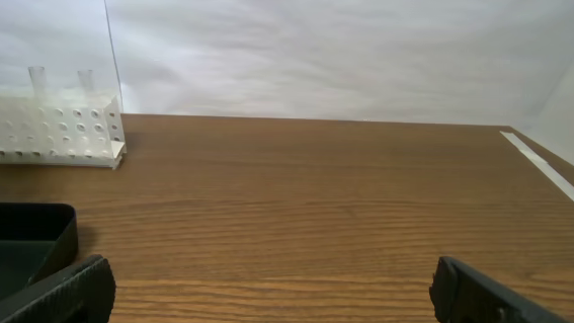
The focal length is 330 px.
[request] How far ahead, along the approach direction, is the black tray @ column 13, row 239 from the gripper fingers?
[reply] around 181mm
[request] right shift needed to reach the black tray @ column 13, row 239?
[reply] no
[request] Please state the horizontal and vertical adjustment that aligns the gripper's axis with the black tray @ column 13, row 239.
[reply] left by 261mm; down by 138mm
